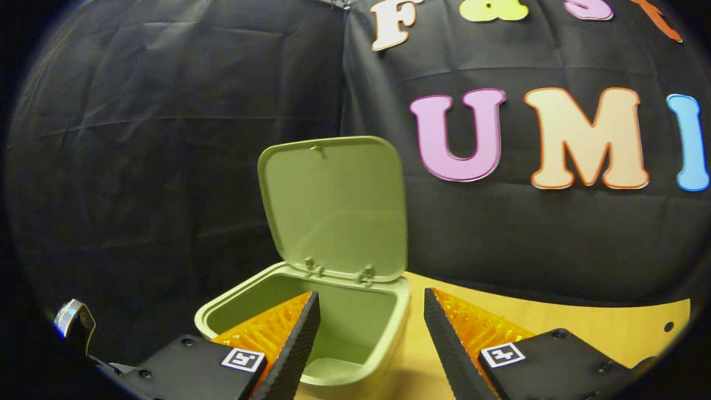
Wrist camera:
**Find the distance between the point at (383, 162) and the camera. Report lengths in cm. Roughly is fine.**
24 centimetres.

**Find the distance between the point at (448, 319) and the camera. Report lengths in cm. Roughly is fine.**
10 centimetres.

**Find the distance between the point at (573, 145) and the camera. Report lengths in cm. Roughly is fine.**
44 centimetres.

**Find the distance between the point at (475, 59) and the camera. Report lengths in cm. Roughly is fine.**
59 centimetres.

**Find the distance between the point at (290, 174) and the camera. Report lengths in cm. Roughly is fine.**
28 centimetres.

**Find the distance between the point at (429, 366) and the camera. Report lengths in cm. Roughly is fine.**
35 centimetres.

